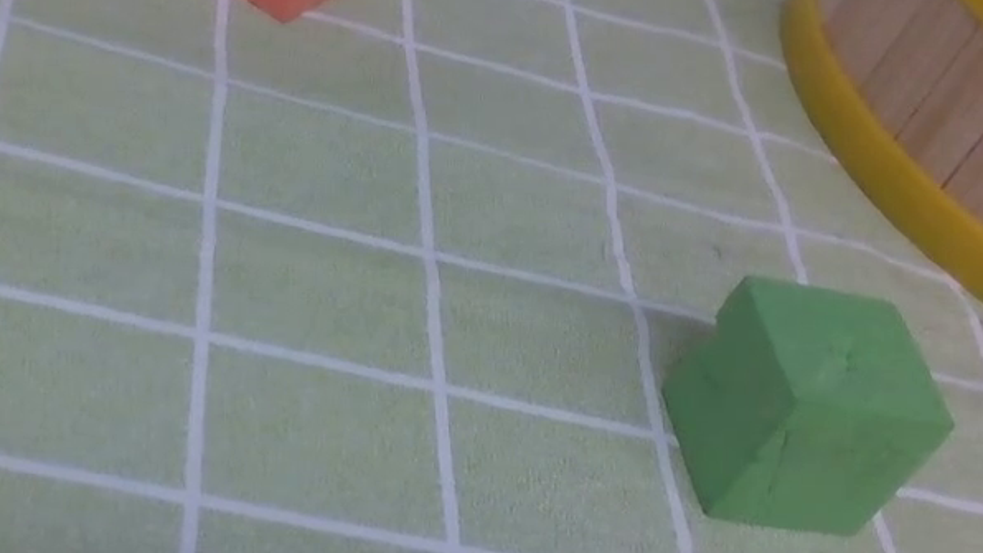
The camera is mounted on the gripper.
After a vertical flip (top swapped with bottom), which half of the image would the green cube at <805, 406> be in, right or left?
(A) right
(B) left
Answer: A
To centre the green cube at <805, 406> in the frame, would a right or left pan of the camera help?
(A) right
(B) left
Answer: A
